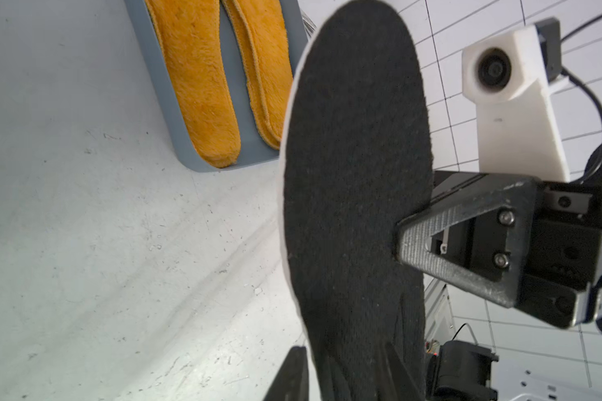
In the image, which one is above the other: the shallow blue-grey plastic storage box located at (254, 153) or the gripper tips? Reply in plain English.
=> The shallow blue-grey plastic storage box located at (254, 153) appears above the gripper tips in the image.
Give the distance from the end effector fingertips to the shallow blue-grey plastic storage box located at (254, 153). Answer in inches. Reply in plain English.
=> 9.8 inches away.
